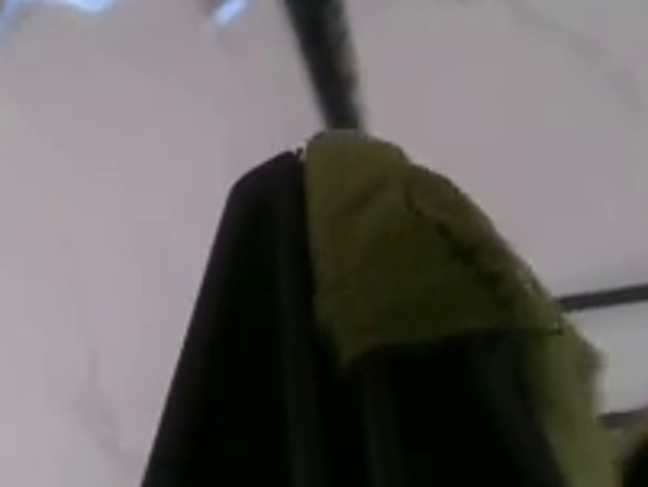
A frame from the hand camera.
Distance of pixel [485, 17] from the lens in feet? 4.7 ft
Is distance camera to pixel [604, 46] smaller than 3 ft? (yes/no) no
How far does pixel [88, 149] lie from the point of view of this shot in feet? 4.7 ft
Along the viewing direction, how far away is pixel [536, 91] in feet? 4.5 ft
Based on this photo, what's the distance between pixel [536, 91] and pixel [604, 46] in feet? 0.4 ft
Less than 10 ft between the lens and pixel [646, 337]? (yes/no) yes
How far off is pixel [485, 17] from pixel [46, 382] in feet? 2.5 ft
